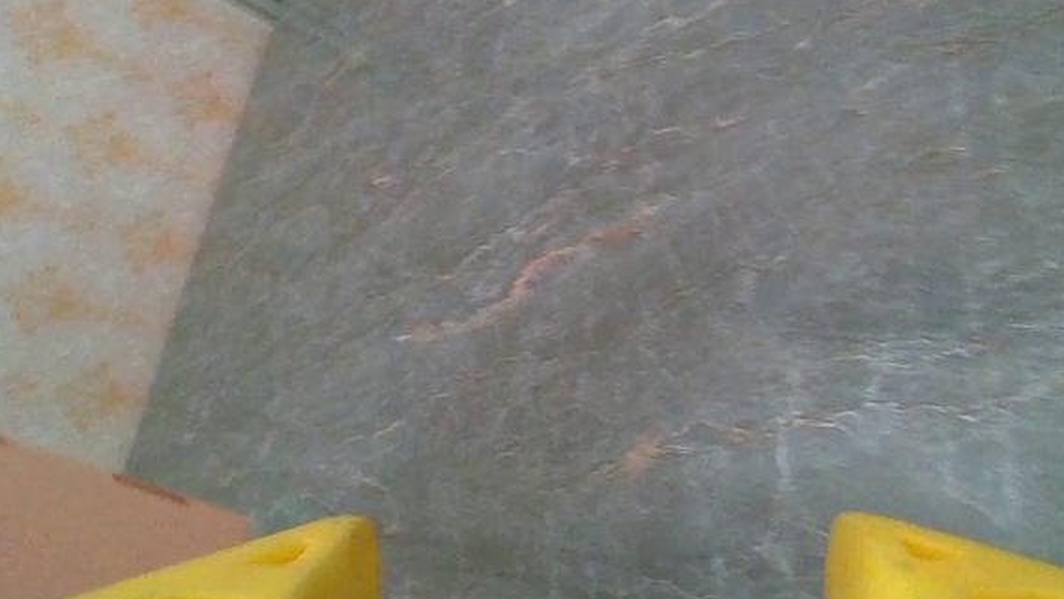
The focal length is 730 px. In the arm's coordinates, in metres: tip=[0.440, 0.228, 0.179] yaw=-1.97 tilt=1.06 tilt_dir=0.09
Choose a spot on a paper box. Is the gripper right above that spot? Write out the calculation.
Paper box: at (68, 519)
Spot straight below the gripper: (964, 574)
Error right in the image ≈ -0.150 m
Error up in the image ≈ 0.011 m
Image right, in the arm's axes = (cos(yaw), sin(yaw)) = (cos(-1.97), sin(-1.97)) = (-0.389, -0.921)
Image up, in the arm's axes = (-sin(yaw), cos(yaw)) = (0.921, -0.389)
Move = error right · image right + error up · image up = -0.150 · (-0.389, -0.921) + 0.011 · (0.921, -0.389) = (0.068, 0.134) m
Goal = tip + move = (0.440, 0.228) + (0.068, 0.134) = (0.508, 0.362) m
Length of the move = √(0.068² + 0.134²) = 0.150 m
Lined up (within 0.02 m)? 0.150 ≥ 0.02, so no
